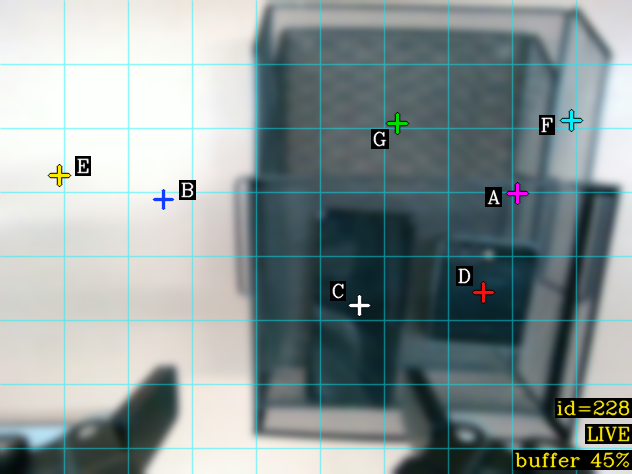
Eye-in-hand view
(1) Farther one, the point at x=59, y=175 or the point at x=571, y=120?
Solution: point at x=59, y=175
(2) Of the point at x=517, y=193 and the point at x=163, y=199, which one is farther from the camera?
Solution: point at x=163, y=199
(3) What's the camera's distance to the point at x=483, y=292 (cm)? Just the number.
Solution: 28
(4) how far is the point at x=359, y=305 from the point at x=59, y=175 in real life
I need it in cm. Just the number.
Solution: 35
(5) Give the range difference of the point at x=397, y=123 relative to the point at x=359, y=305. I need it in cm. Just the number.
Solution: 10
